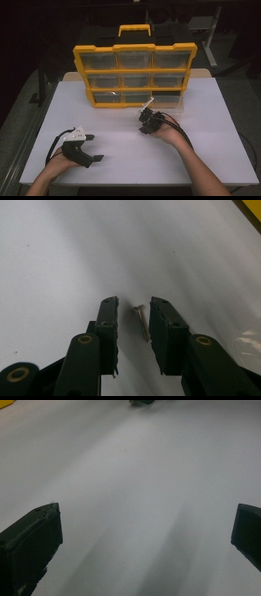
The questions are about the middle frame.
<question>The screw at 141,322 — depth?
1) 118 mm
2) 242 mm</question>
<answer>1)</answer>
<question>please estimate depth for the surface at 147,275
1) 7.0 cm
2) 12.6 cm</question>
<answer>2)</answer>
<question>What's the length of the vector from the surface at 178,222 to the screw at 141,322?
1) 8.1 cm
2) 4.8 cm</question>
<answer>1)</answer>
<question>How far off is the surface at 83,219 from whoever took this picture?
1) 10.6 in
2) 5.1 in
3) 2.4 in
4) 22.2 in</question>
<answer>2)</answer>
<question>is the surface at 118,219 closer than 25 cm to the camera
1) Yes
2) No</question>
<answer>1)</answer>
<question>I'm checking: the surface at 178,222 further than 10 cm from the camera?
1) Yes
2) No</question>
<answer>1)</answer>
